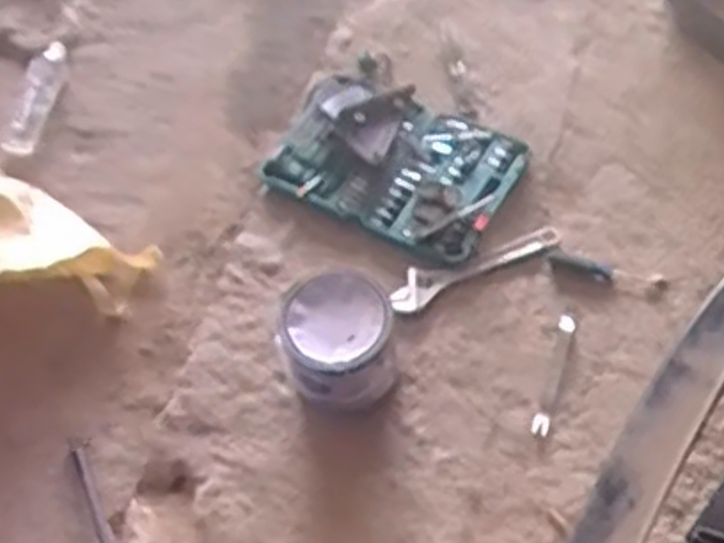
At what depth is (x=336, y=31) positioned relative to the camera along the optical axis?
6.721 feet

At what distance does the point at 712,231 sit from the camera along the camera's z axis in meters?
1.685

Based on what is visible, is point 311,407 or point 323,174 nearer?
point 311,407

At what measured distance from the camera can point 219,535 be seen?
4.892 ft

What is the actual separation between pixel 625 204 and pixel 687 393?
0.804 metres

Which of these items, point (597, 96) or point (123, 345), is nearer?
point (123, 345)

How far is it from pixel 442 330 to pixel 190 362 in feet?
1.298

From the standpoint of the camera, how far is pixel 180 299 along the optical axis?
1763 mm

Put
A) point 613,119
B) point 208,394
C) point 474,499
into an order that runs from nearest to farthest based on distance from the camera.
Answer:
point 474,499
point 208,394
point 613,119

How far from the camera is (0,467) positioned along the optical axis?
1617 mm

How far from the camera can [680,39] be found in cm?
197.3

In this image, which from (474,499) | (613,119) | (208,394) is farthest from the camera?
(613,119)

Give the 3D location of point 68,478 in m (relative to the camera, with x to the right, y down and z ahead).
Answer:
(-0.445, 0.316, 1.624)

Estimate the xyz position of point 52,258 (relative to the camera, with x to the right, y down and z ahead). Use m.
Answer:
(-0.488, -0.021, 1.702)

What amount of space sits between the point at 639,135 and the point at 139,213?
0.959 metres

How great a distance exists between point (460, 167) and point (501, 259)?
0.208 meters

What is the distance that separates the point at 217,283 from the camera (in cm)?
175.3

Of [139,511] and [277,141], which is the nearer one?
[139,511]

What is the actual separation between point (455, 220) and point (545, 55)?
436 mm

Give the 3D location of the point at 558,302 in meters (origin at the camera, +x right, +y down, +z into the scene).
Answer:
(0.311, 0.049, 1.627)

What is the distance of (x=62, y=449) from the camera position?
1.637 m

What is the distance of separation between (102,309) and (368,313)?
19.94 inches

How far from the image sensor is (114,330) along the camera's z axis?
1.695m
